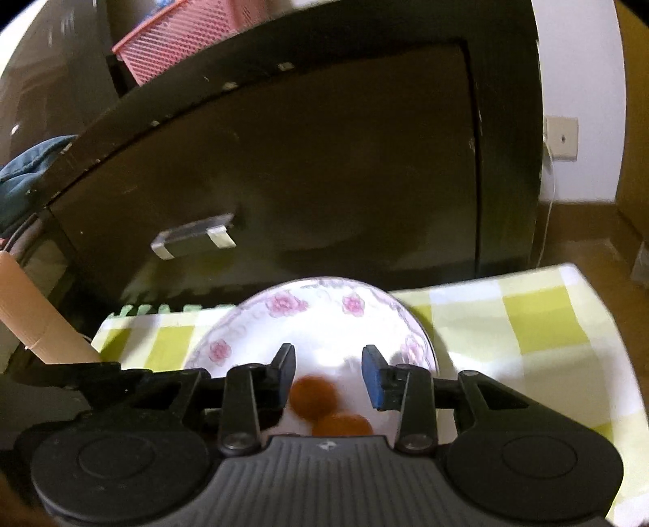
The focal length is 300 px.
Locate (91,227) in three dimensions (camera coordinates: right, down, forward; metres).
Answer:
(-0.267, -0.061, 0.261)

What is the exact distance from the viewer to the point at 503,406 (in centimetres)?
6.9

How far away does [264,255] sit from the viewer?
0.819ft

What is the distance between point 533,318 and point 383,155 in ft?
0.492

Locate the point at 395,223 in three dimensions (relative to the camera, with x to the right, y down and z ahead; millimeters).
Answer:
(48, -41, 208)

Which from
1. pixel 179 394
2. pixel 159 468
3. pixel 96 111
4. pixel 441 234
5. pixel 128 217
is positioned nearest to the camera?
pixel 159 468

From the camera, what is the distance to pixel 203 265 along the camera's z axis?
0.270 metres

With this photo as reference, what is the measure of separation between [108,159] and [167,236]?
0.094 m

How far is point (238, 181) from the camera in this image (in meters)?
0.204

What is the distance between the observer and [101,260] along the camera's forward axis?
29.9 cm

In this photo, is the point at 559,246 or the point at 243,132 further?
the point at 559,246

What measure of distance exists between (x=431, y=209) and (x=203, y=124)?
168 millimetres

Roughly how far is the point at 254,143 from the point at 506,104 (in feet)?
0.530

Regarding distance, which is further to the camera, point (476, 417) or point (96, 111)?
point (96, 111)

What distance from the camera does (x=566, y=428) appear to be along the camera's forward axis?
4.9 centimetres

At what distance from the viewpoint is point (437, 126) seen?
15.4 cm

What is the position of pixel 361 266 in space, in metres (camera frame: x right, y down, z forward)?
(0.027, -0.012, 0.241)

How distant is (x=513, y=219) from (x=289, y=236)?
0.170 metres

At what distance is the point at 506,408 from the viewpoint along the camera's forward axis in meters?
0.067

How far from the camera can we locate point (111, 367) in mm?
146

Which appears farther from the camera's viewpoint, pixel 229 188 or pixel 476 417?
pixel 229 188

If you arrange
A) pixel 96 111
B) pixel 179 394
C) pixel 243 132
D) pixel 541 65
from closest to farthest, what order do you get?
pixel 179 394 → pixel 243 132 → pixel 541 65 → pixel 96 111

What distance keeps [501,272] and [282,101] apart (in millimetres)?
206
